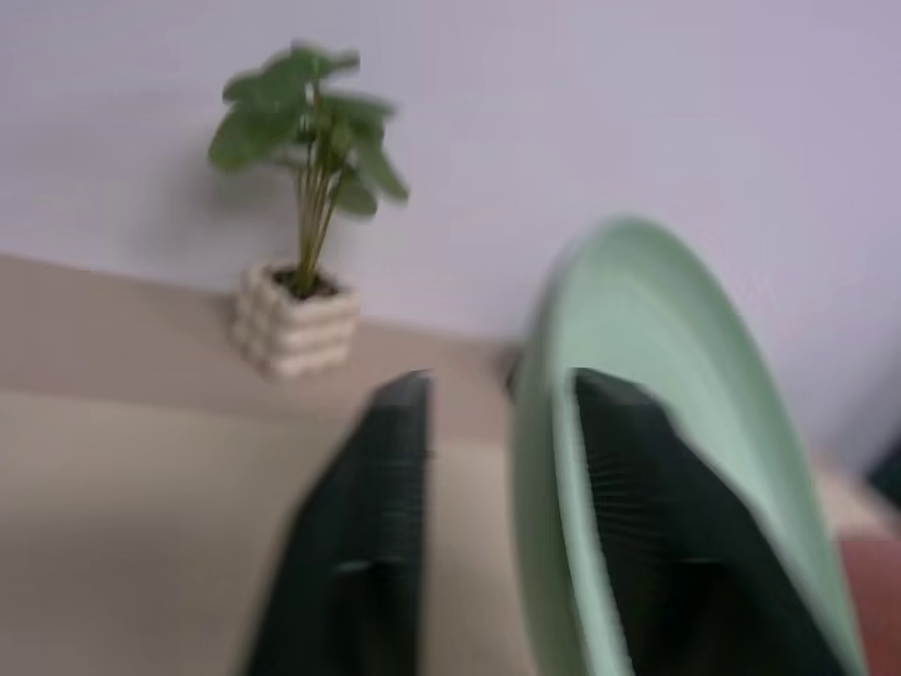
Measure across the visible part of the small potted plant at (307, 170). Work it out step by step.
Physical span ≈ 27.8 cm
Edges: (291, 47), (334, 364)
Apparent span = √((334 - 291)² + (364 - 47)²) = 320 px
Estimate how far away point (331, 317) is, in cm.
51.3
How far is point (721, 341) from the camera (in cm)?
23.1
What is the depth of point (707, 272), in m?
0.221
